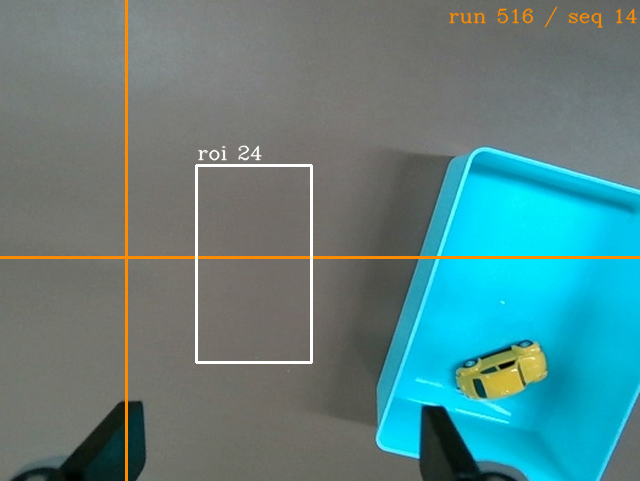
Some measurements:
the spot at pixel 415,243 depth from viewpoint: 542 mm
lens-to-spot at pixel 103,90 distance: 515 mm
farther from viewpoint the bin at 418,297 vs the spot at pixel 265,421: the spot at pixel 265,421
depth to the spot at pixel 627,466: 594 mm
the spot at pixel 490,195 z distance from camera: 529 mm
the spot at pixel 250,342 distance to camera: 569 mm
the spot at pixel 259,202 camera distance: 536 mm
